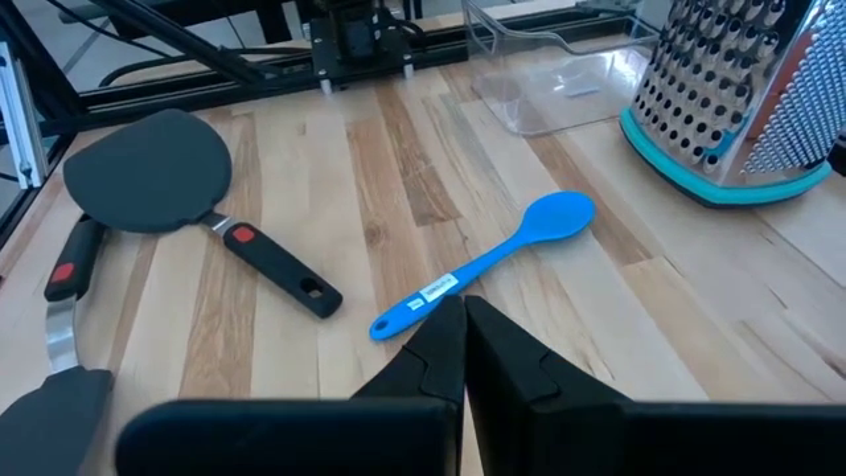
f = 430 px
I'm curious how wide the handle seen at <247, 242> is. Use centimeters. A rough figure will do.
2 centimetres.
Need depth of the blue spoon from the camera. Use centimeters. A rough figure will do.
34 centimetres.
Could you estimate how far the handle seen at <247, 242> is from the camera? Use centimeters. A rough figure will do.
33 centimetres.
